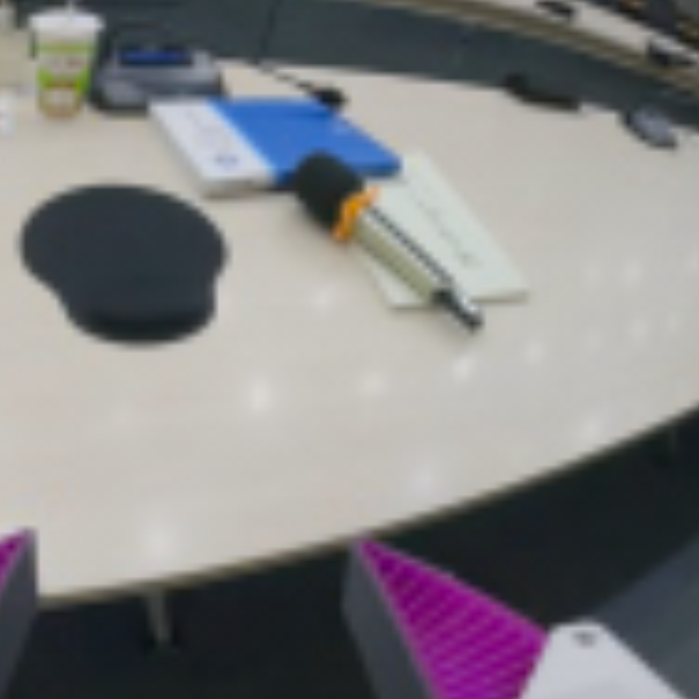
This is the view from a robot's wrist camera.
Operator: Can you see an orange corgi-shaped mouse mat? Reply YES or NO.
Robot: NO
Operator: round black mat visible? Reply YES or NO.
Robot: YES
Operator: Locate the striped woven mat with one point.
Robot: not in the image
